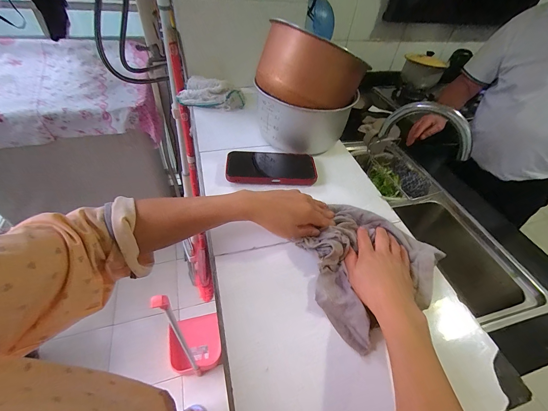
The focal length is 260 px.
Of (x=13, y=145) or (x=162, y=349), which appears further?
(x=162, y=349)

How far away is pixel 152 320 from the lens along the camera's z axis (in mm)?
1273

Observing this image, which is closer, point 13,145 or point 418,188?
point 418,188

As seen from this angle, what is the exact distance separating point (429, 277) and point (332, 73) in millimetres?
349

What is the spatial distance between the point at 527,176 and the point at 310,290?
1018 mm

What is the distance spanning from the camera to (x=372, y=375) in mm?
278

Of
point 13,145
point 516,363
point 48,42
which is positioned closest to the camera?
point 516,363

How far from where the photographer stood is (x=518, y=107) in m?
0.870

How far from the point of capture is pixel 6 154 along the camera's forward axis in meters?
0.945

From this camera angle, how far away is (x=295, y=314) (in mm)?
320

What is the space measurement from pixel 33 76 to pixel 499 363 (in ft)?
4.974

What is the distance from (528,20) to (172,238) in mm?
1239

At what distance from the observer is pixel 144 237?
32.0cm

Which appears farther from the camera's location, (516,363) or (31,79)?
(31,79)

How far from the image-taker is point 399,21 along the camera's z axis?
4.550 ft

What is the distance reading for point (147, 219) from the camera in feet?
1.018

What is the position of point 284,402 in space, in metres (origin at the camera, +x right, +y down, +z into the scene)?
(0.010, 0.199, 0.262)

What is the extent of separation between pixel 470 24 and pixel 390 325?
6.223 feet

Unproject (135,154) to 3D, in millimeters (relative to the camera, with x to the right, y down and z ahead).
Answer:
(-561, -206, 1048)

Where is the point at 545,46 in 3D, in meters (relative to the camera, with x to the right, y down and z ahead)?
(0.846, -0.497, 0.809)

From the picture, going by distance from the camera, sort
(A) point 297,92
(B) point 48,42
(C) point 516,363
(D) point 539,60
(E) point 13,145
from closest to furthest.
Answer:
(A) point 297,92, (C) point 516,363, (D) point 539,60, (E) point 13,145, (B) point 48,42

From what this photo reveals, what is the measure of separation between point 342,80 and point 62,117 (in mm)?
977

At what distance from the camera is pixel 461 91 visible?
3.404ft
